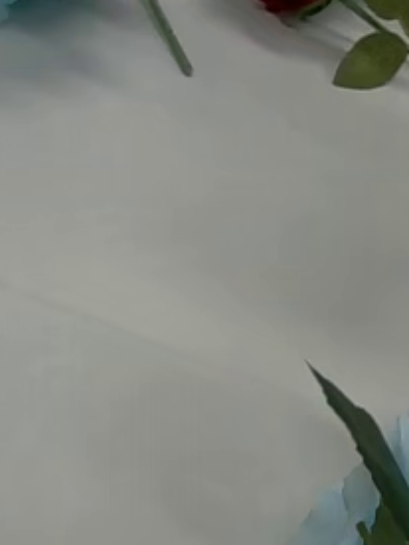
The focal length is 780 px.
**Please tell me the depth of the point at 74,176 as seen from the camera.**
16.6 inches

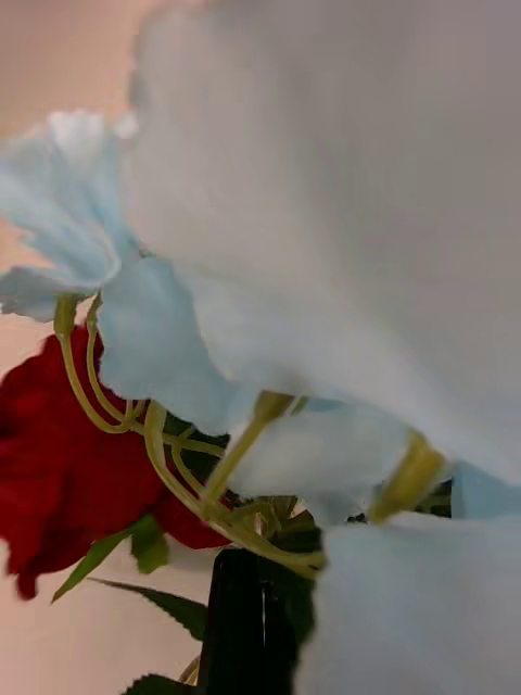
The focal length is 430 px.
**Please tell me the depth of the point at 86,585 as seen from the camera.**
8.2 inches

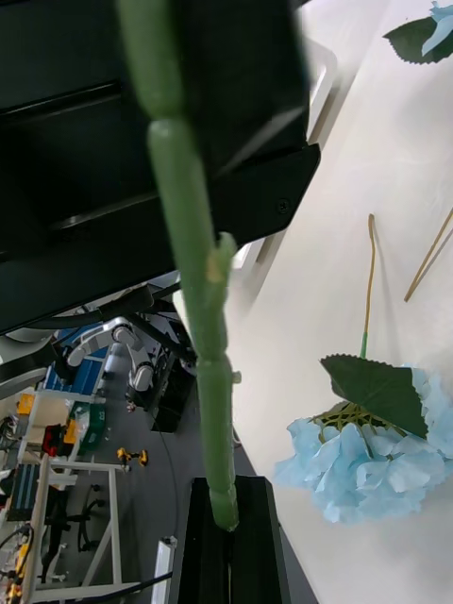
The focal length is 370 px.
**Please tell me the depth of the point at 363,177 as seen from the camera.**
18.3 inches

